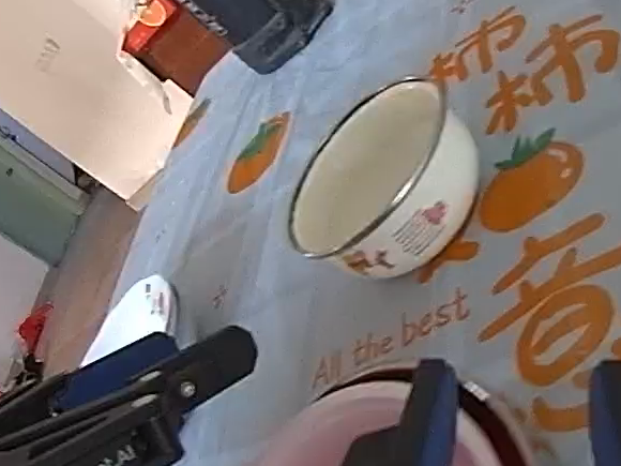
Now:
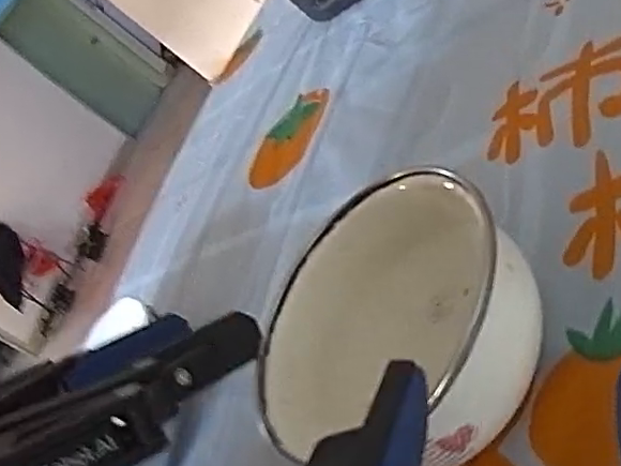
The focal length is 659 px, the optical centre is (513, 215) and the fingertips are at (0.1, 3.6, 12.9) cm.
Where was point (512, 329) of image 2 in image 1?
[460, 154]
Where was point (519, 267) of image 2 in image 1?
[460, 125]
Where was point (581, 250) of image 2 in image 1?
[496, 123]
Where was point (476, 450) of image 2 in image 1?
[447, 239]
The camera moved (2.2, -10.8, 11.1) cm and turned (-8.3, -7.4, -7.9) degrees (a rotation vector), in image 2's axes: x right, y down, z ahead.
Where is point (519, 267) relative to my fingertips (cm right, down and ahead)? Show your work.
In image 1: (460, 125)
Lens distortion: small
With the camera's turn undone = (460, 125) rotated by (8.3, 7.4, 7.9) degrees = (565, 25)
Parallax in y = 25 − 267 = -242 px
Pixels from centre = 25 − 215 = -190 px
Depth = (focal length × move down − pixels from centre × move ahead) ÷ parallax = (659 × (-10.8) − (-190) × 11.1) ÷ (-242) = (-7117.2 − (-2109)) ÷ (-242) = -5008.2 ÷ (-242) = 20.7 cm
Right of the camera = (x − centre x) × depth ÷ focal length = (519 − 513) × 20.7 ÷ 659 = 0.2 cm
Down from the camera = (y − centre y) × depth ÷ focal length = (267 − 215) × 20.7 ÷ 659 = 1.6 cm
From the fingertips = (right, down, depth) − fingertips = (0.2, 1.6, 20.7) − (0.1, 3.6, 12.9) = (0.1, -2.0, 7.8) cm
If I closed now, would that point be between the fingertips? no
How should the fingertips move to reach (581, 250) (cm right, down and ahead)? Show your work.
In image 1: (496, 123)
Lens distortion: small
With the camera's turn undone = (496, 123) rotated by (8.3, 7.4, 7.9) degrees = (602, 27)
Parallax in y = 27 − 250 = -223 px
Pixels from centre = 27 − 215 = -188 px
Depth = (focal length × move down − pixels from centre × move ahead) ÷ parallax = (659 × (-10.8) − (-188) × 11.1) ÷ (-223) = (-7117.2 − (-2086.8)) ÷ (-223) = -5030.4 ÷ (-223) = 22.6 cm
Right of the camera = (x − centre x) × depth ÷ focal length = (581 − 513) × 22.6 ÷ 659 = 2.3 cm
Down from the camera = (y − centre y) × depth ÷ focal length = (250 − 215) × 22.6 ÷ 659 = 1.2 cm
From the fingertips = (right, down, depth) − fingertips = (2.3, 1.2, 22.6) − (0.1, 3.6, 12.9) = (2.2, -2.4, 9.7) cm
If I closed now, would that point be between the fingertips? no
